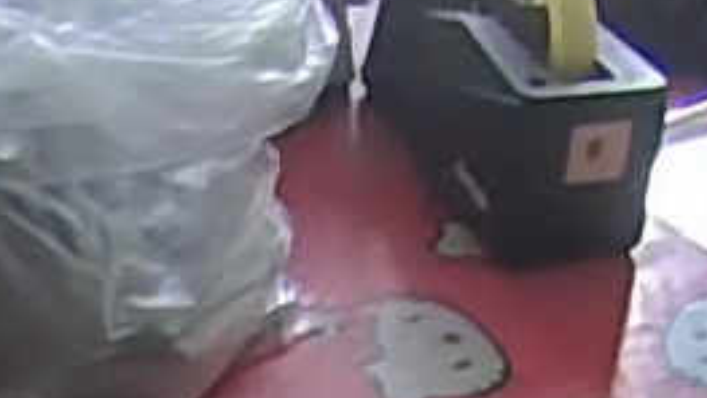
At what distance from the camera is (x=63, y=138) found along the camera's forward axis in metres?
0.621

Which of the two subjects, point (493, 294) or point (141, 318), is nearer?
point (141, 318)

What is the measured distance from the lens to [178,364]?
2.021 feet

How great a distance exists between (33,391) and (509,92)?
0.859 ft

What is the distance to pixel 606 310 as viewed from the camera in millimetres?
758

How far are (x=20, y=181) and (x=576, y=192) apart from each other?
0.277 metres

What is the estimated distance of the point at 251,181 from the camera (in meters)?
0.691

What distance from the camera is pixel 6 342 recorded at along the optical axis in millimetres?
591

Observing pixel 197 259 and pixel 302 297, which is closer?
pixel 197 259

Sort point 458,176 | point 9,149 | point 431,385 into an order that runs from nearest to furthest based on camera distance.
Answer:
point 9,149
point 431,385
point 458,176

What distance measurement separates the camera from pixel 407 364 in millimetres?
704

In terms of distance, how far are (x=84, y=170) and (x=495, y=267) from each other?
224 millimetres

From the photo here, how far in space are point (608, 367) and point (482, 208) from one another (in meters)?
0.107

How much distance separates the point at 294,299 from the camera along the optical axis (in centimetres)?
72.6

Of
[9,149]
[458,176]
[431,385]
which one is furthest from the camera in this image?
[458,176]

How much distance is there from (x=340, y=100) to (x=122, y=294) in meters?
0.350

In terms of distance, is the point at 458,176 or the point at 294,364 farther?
the point at 458,176

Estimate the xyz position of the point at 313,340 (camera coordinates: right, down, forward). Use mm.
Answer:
(-17, 61, 713)

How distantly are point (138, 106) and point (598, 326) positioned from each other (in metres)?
0.241

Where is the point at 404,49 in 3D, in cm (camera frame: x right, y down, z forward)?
(2.7, -7.9, 87.8)

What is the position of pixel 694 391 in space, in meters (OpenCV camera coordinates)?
(0.147, 0.082, 0.701)

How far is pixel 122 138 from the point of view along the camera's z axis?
64.0 centimetres

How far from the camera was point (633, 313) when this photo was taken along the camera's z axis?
762mm
